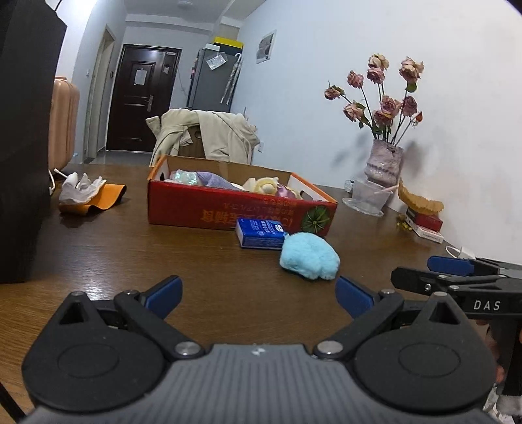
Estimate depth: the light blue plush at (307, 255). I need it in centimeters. 31.4
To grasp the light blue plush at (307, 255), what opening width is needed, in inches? 3.3
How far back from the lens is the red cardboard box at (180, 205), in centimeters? 35.6
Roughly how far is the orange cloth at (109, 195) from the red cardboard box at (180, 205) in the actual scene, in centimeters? 16.0
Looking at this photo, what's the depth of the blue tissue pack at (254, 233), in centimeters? 35.6
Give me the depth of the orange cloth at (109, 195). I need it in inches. 15.2
